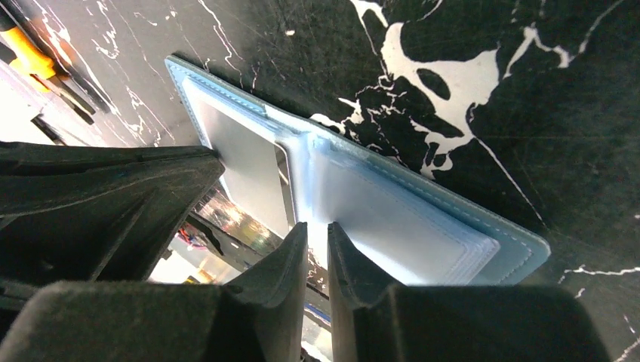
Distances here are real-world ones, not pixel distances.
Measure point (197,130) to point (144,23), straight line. 5.2 centimeters
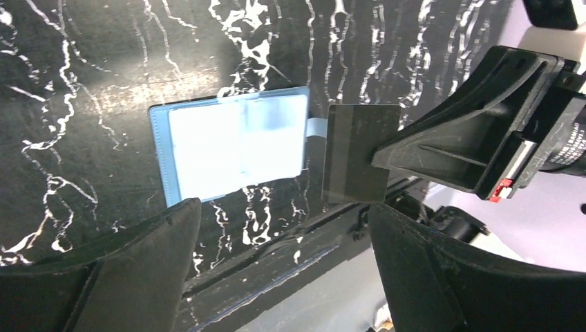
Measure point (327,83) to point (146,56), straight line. 19.1 centimeters
